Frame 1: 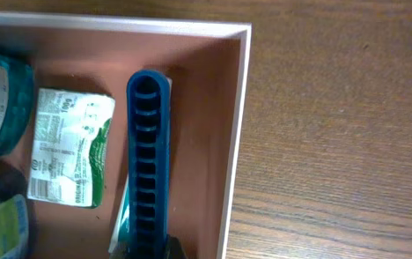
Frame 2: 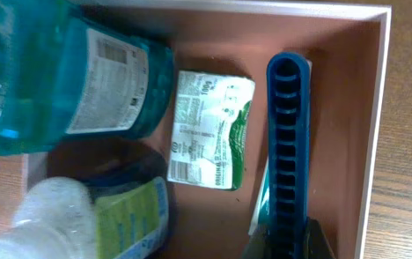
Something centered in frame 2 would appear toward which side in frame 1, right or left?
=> Left.
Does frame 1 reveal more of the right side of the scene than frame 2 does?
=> Yes.
